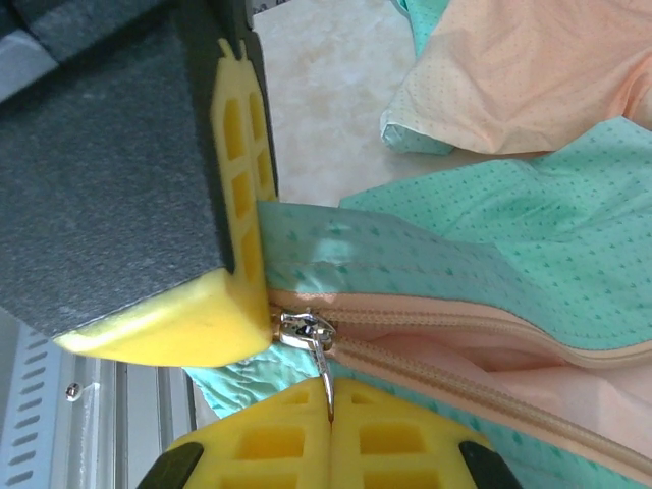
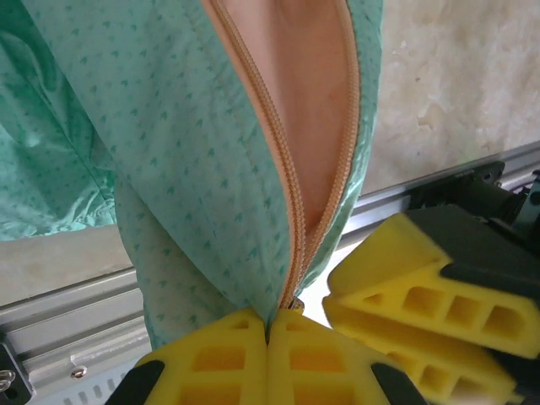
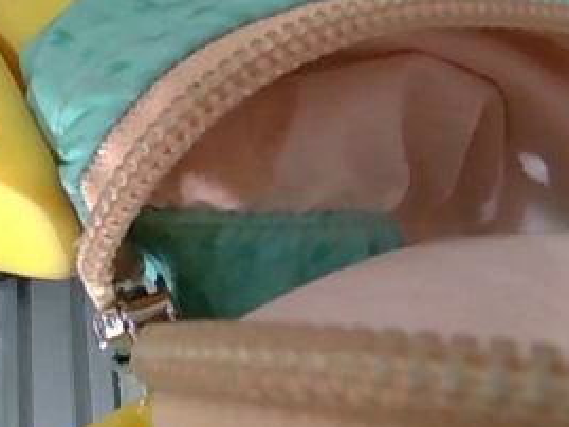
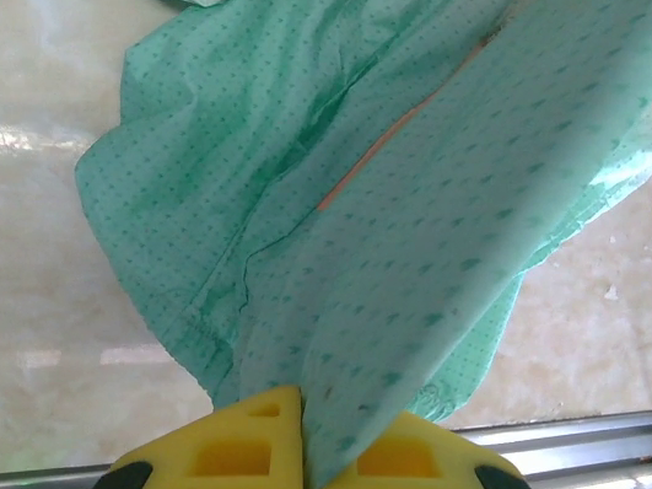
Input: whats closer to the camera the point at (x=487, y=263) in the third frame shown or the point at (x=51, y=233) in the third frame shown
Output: The point at (x=487, y=263) in the third frame shown.
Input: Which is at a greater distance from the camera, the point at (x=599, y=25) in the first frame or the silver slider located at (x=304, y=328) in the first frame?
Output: The point at (x=599, y=25) in the first frame.
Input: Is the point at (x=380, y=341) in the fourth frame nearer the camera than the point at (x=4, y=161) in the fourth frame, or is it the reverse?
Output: The point at (x=380, y=341) in the fourth frame.
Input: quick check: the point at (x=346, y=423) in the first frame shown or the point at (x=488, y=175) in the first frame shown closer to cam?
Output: The point at (x=346, y=423) in the first frame shown.
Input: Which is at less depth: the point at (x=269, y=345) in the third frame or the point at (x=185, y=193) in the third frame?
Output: The point at (x=269, y=345) in the third frame.
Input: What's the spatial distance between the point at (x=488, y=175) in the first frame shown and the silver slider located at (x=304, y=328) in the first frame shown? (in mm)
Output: 204 mm.
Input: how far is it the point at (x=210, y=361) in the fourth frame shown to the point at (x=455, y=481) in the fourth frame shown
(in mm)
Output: 198 mm.
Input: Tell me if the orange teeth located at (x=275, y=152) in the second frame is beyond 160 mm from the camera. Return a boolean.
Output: False
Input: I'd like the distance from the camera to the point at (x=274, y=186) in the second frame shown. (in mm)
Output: 85 mm.
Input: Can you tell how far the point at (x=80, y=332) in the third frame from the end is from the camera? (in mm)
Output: 248 mm.
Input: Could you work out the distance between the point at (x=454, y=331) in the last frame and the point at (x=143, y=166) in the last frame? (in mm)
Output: 201 mm.
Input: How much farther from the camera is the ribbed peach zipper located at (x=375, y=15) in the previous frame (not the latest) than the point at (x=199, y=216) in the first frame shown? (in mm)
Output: 23 mm.
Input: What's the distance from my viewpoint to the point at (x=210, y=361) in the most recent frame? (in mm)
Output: 243 mm.
